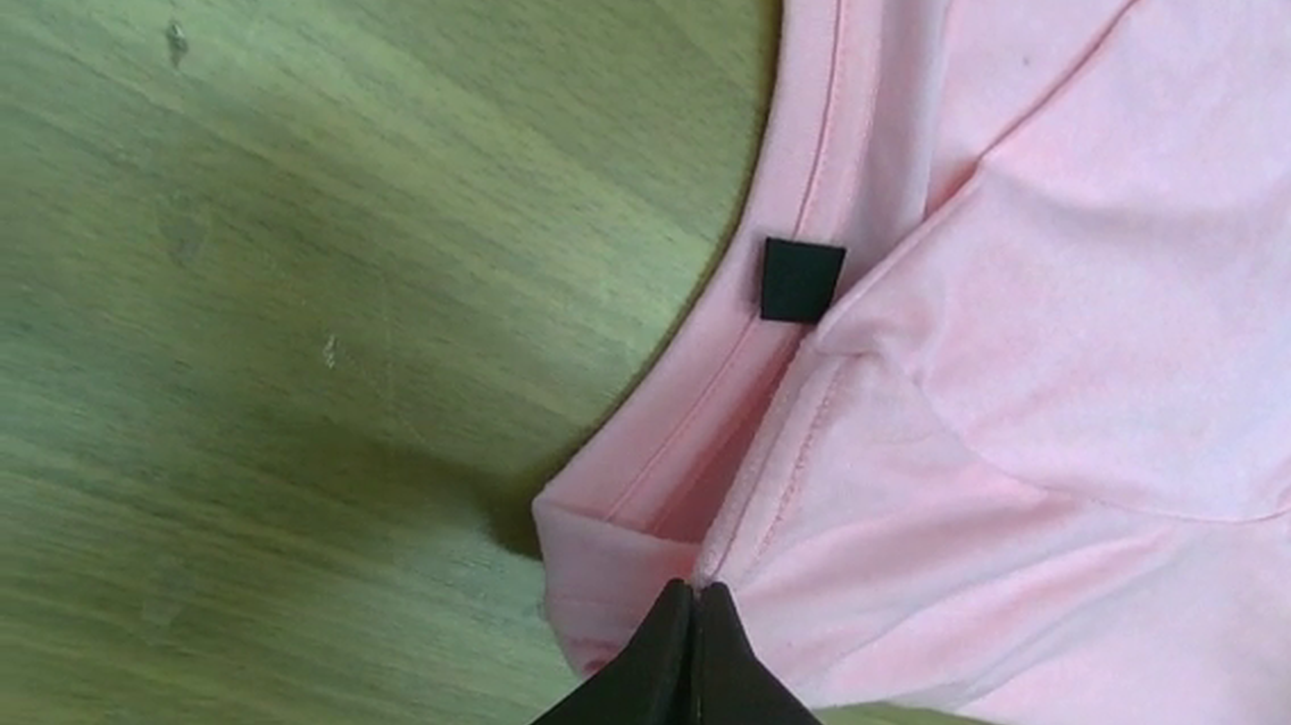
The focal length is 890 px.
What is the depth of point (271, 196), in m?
0.134
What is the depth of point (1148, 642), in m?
0.274
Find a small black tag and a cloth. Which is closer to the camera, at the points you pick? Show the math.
Small black tag: pixel (801, 273), depth ≈ 17.5 cm
Cloth: pixel (1094, 478), depth ≈ 22.9 cm
Compare the depths: 17.5 < 22.9
Closer to the camera: small black tag
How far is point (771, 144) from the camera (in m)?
0.167
